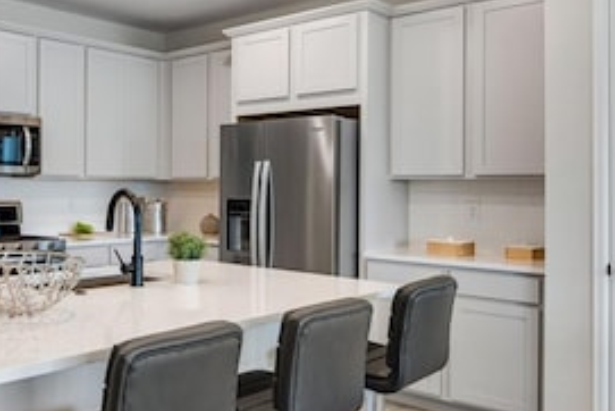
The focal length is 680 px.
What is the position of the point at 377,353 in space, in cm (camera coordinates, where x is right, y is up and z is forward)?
(23, -54, 265)

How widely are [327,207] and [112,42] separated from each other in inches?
101

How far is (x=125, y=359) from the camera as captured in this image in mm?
1369

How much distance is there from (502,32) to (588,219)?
122 cm

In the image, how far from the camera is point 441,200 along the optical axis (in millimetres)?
4732

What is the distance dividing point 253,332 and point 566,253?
5.63ft

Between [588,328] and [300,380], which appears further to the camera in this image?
[588,328]

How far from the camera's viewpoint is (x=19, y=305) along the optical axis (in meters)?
1.78

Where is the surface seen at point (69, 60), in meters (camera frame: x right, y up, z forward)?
(-1.80, 1.10, 4.85)

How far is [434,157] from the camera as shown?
446 centimetres

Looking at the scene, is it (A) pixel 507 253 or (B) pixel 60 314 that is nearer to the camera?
(B) pixel 60 314

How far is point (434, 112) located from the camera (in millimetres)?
4441

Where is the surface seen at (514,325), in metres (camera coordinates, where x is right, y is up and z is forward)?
(1.02, -0.62, 3.89)

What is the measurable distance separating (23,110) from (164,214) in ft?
5.69

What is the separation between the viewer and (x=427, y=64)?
14.6 ft

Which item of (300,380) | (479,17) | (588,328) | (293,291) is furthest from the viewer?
(479,17)

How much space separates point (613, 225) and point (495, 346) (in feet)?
2.85

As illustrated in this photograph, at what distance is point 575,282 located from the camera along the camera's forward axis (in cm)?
364

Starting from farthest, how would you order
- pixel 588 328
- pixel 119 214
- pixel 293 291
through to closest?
pixel 119 214 → pixel 588 328 → pixel 293 291

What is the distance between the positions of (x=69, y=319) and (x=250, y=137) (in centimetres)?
286

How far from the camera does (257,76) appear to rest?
15.7 ft

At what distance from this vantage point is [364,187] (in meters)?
4.38
